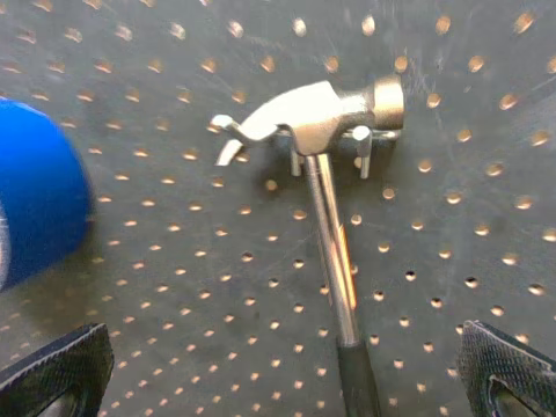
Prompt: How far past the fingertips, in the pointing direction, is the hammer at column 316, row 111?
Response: About 6.4cm.

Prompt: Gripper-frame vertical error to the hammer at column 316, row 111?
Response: 4.1cm up.

